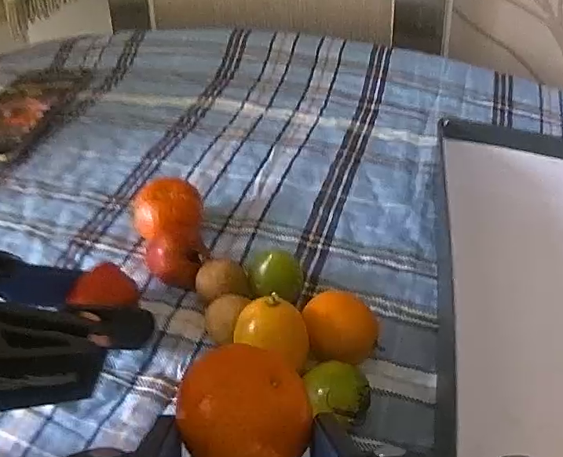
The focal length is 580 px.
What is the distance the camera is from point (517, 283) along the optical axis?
0.28 m

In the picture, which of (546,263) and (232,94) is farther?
(232,94)

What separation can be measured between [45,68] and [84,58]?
0.139ft

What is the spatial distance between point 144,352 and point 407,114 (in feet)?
0.94

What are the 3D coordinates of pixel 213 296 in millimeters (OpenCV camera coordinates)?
(-31, 31, 266)

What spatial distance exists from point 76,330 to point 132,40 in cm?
41.6

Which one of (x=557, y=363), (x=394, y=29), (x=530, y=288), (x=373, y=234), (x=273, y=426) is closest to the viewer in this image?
(x=273, y=426)

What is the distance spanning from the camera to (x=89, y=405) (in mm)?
223

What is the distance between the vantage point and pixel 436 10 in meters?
0.53

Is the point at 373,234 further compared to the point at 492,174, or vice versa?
the point at 492,174

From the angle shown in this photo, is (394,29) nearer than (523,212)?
No

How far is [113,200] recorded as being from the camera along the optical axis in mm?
349

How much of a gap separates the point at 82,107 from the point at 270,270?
282 mm

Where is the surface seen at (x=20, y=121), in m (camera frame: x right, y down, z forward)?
(-0.208, -0.090, 0.432)

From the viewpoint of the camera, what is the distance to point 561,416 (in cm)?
21.6

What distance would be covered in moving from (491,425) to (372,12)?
463 millimetres

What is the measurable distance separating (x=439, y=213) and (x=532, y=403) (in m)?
0.11

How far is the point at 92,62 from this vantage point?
0.53 meters

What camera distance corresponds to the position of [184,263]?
0.28m

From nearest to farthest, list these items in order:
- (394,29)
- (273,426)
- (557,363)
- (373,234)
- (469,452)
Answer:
(273,426)
(469,452)
(557,363)
(373,234)
(394,29)

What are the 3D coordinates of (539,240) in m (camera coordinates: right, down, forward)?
(0.148, 0.004, 0.311)

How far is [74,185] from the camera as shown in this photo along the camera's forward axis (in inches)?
14.35

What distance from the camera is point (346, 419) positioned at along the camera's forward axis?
20.9 centimetres
